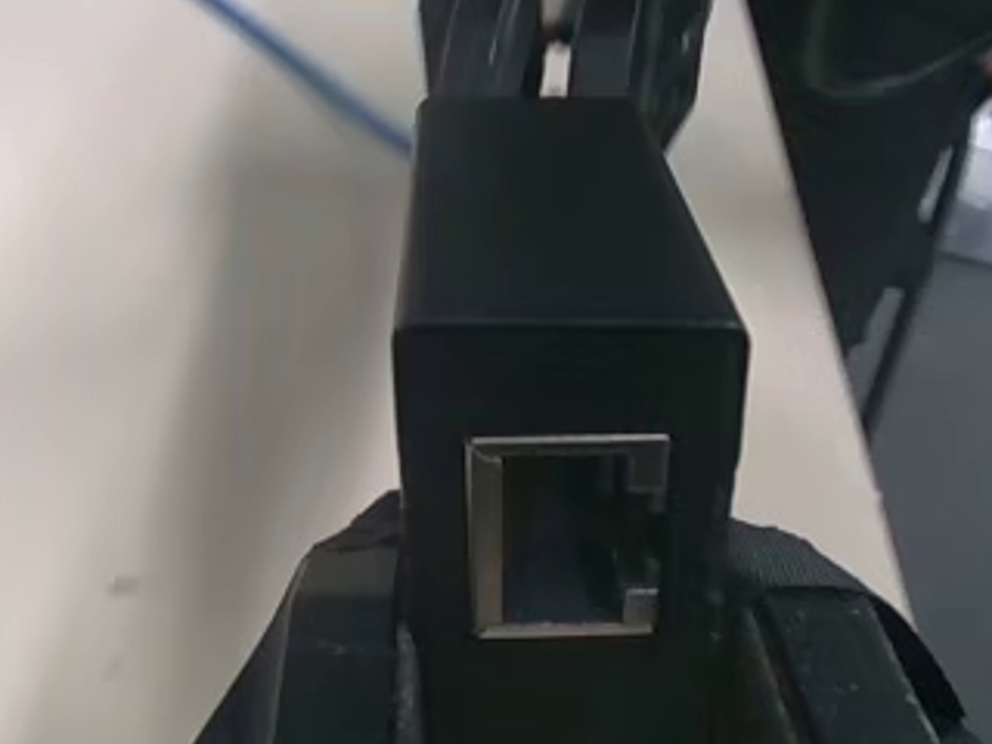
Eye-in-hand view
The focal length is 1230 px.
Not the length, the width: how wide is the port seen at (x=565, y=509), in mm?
~11 millimeters
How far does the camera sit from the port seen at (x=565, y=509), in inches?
~2.8 inches
